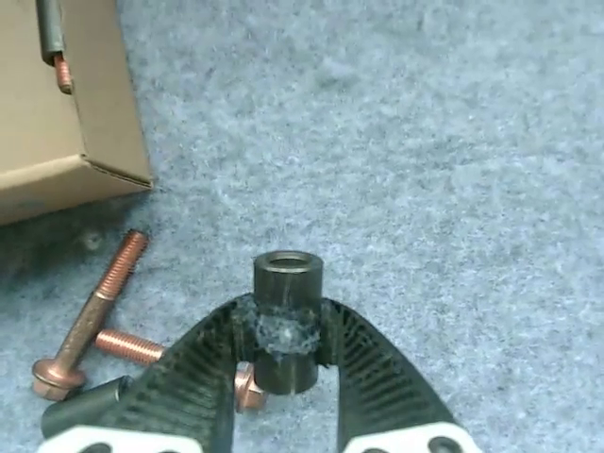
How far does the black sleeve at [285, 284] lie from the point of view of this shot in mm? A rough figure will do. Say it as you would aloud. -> One hundred four millimetres
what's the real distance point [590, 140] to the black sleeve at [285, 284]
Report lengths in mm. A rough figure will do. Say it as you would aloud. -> One hundred forty-seven millimetres
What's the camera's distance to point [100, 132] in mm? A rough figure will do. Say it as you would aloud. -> One hundred forty-six millimetres
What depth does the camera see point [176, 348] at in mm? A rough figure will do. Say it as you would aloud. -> Ninety-eight millimetres
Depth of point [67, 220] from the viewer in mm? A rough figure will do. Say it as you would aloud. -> One hundred eighty-two millimetres
